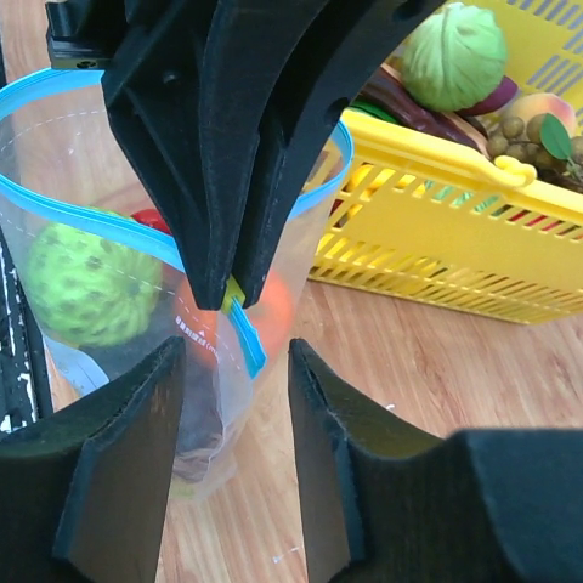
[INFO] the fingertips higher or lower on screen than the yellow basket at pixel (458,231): Lower
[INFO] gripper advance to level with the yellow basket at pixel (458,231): 18.6 cm
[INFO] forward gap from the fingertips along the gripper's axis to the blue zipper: 11.4 cm
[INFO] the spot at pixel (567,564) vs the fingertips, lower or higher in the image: Lower
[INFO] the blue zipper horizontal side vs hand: Left
